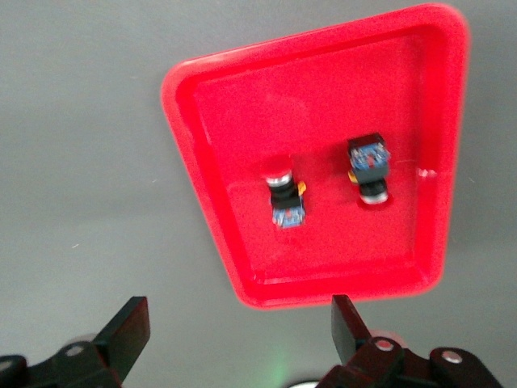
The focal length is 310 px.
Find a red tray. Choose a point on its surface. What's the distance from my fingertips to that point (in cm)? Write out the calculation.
Where the fingertips would meet: at (241, 315), depth ~ 16.4 cm
Red tray: at (293, 96), depth ~ 30.9 cm
Forward = object depth - fingertip depth = 30.9 - 16.4 = 14.5 cm
Right of the fingertips ~ 4.3 cm
Down from the fingertips ~ -16.2 cm
Total distance = sqrt(forward**2 + right**2 + down**2) = sqrt(14.5**2 + 4.3**2 + (-16.2)**2) = 22.2 cm
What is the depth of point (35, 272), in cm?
46.7
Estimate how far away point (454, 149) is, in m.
0.300
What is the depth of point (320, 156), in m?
0.343
